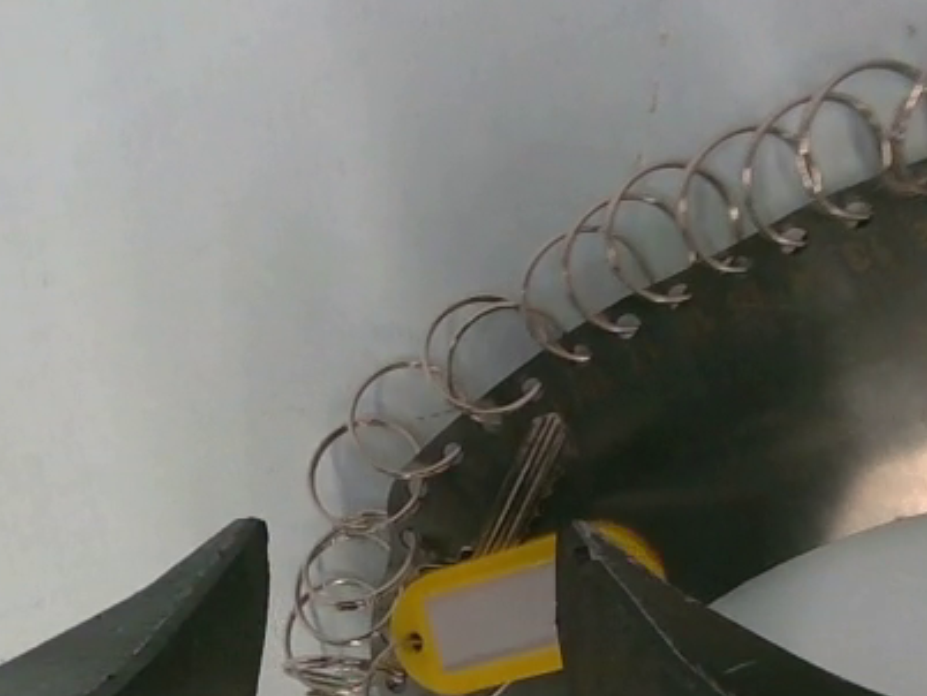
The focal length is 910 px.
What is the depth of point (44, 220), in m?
0.21
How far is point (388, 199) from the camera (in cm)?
17.5
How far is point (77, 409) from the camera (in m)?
0.21
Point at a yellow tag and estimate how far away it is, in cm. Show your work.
Position in the image: (476, 621)
Edge pixels: (464, 561), (500, 682)
Apparent size = √((500 - 464)² + (682 - 561)²) = 126 px
Real size ≈ 2.3 cm
Depth = focal length · real size / apparent size = 910 · 2.3 / 126 = 16.6 cm
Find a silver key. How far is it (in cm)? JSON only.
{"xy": [529, 485], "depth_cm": 16.1}
